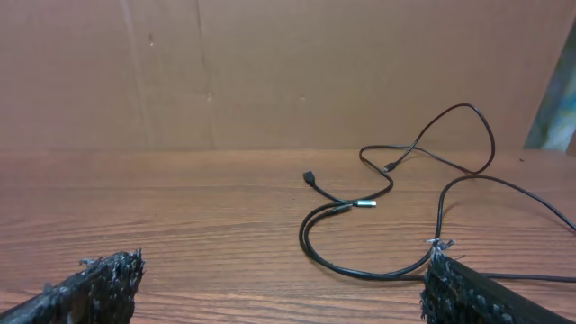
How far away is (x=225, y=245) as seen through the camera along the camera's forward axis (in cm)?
36.7

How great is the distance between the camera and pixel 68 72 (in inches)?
23.08

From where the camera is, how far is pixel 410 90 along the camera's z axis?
0.571 meters

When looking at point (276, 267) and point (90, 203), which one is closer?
point (276, 267)

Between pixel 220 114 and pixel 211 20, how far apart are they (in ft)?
0.587

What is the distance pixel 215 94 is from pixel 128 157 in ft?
0.751

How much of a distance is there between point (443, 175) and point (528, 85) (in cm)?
25.9

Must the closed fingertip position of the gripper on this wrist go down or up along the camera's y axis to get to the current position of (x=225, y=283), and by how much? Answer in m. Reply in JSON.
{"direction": "down", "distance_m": 0.096}

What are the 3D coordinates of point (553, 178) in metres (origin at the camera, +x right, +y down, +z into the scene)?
(0.458, 0.030, 0.493)

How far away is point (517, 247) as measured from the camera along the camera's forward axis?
0.348 meters

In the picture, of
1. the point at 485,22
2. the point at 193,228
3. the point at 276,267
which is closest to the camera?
the point at 276,267

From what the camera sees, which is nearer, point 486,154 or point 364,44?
point 364,44

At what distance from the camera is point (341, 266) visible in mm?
330

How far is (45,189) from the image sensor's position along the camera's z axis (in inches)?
19.70

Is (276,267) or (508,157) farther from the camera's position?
(508,157)

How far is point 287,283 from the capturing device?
309 millimetres

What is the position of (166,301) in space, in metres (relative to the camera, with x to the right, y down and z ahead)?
(-0.120, 0.142, 0.292)

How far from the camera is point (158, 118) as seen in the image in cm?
61.9

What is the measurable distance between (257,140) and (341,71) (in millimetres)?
222

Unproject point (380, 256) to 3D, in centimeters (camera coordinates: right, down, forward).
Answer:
(11.1, 11.3, 34.1)

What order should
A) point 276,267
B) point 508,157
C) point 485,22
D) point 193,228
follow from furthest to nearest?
point 508,157, point 485,22, point 193,228, point 276,267

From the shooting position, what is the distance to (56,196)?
478 mm

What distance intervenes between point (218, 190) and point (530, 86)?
2.025ft

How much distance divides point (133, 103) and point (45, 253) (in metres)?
0.342

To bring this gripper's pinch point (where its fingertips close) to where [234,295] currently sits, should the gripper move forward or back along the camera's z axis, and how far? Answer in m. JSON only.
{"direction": "forward", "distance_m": 0.203}

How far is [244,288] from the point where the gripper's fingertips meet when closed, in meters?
0.237

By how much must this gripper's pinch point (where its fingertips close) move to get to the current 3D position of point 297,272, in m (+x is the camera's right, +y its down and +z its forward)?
(0.014, 0.089, 0.230)
